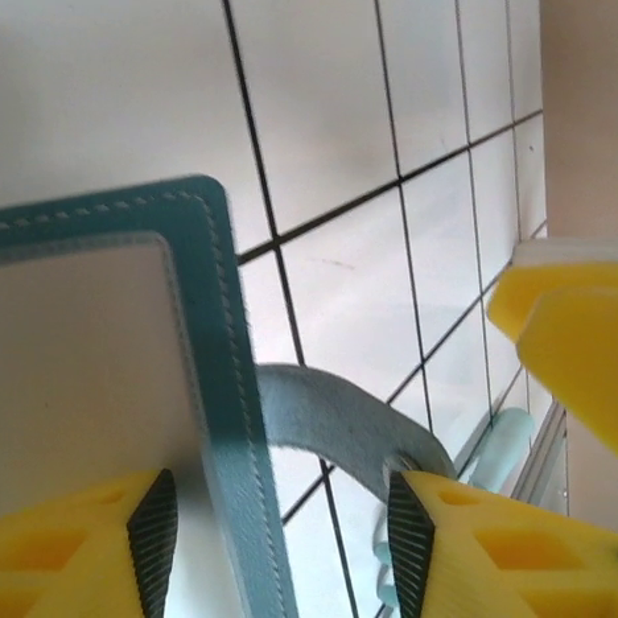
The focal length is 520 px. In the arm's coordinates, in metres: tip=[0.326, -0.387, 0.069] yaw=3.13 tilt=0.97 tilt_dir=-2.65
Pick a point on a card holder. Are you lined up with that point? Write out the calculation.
Card holder: at (225, 380)
Where the gripper would land if lowered straight down: (276, 492)
Offset right in the picture ≈ -0.012 m
Offset up in the picture ≈ 0.022 m
Picture right, in the arm's axes = (cos(yaw), sin(yaw)) = (cos(3.13), sin(3.13)) = (-1.000, 0.012)
Picture up, in the arm's axes = (-sin(yaw), cos(yaw)) = (-0.012, -1.000)
Move = offset right · picture right + offset up · picture up = -0.012 · (-1.000, 0.012) + 0.022 · (-0.012, -1.000) = (0.012, -0.022) m
Goal = tip + move = (0.326, -0.387) + (0.012, -0.022) = (0.338, -0.409) m
Length of the move = √(0.012² + (-0.022)²) = 0.025 m
Lined up (within 0.02 m)? 0.025 ≥ 0.02, so no
